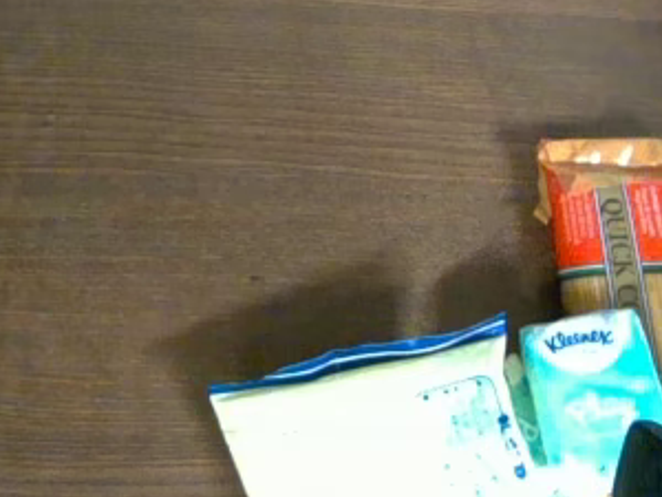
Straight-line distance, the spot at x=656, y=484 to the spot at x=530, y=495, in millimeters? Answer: 261
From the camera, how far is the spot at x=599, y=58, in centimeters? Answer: 43.6
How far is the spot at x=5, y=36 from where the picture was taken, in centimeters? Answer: 36.9
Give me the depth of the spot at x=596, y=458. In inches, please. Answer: 13.0
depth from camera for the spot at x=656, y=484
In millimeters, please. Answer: 92
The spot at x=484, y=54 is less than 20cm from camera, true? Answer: No.
